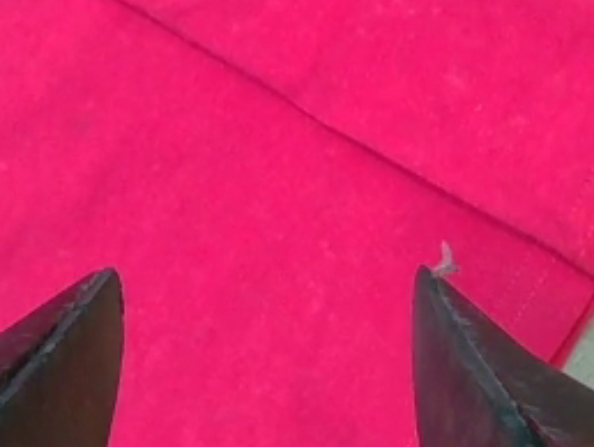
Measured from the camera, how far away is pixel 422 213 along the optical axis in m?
0.266

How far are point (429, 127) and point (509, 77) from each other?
0.027 m

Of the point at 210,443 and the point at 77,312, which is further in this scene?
the point at 210,443

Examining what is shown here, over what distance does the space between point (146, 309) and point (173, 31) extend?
0.278ft

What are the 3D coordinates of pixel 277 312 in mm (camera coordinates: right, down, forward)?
(-6, 26, 269)

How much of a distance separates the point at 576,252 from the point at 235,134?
0.342ft

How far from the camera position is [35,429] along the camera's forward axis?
102 millimetres

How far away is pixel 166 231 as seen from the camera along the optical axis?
27.2cm

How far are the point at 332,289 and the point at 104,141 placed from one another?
82 millimetres

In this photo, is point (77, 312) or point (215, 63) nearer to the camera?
point (77, 312)

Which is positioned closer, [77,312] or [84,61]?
[77,312]

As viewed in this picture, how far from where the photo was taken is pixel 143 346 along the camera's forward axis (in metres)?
0.272

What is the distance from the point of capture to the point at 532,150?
0.850 feet

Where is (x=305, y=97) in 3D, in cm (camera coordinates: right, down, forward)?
(0.2, -3.7, 26.9)

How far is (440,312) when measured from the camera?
12.6 centimetres

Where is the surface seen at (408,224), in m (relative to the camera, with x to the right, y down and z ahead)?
(0.033, 0.000, 0.267)

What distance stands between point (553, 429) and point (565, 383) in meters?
0.016

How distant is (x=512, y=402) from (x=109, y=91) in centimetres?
20.8

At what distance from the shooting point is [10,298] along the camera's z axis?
0.276 metres

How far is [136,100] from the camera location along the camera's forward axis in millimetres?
275

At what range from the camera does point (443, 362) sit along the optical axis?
11.7cm
